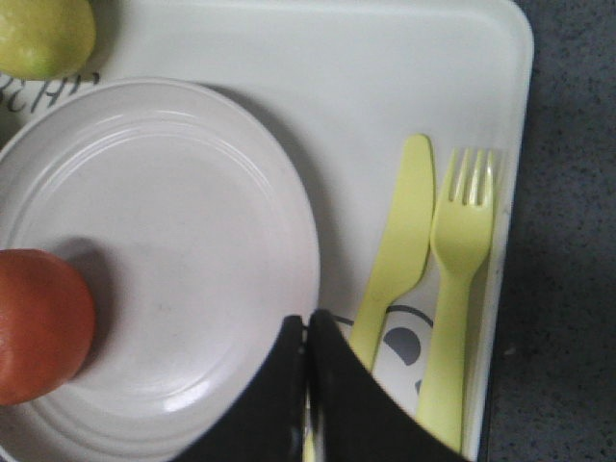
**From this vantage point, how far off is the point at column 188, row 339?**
24.0 cm

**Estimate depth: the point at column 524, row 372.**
20.6 cm

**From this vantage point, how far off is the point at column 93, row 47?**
28.9 cm

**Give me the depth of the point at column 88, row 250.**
26.3 cm

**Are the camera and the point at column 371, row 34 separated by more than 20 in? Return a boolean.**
false

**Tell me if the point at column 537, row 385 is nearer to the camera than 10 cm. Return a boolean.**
false

